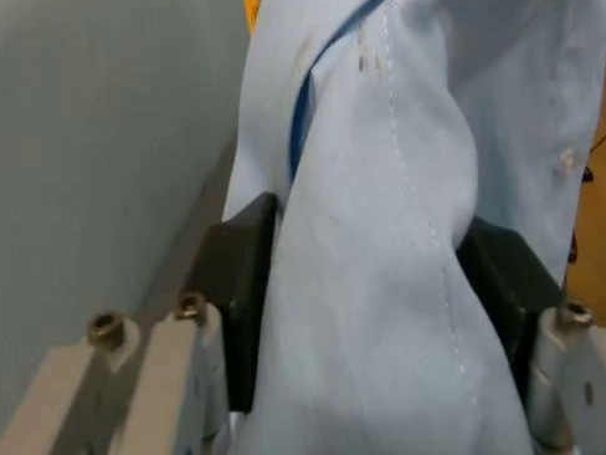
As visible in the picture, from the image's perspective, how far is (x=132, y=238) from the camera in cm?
64.3

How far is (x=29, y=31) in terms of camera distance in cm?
50.0

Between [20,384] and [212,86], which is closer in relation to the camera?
[20,384]

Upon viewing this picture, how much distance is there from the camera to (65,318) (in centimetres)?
54.8

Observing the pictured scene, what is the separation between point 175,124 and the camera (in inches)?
27.99

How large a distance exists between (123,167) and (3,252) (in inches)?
7.39

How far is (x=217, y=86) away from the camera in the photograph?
79.4 cm

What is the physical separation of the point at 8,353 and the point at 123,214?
20.4cm

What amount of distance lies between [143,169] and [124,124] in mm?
61

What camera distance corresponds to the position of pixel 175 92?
0.705 meters

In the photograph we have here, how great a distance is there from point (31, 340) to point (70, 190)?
0.492 ft

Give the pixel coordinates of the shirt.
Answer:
(395, 300)

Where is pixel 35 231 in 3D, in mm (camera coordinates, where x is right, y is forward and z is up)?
(-334, 510, -4)

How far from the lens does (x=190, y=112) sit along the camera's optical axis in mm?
739

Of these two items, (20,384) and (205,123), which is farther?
(205,123)

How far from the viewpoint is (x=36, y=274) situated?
20.19 inches

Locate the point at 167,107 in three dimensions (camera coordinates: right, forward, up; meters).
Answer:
(-0.231, 0.692, 0.153)
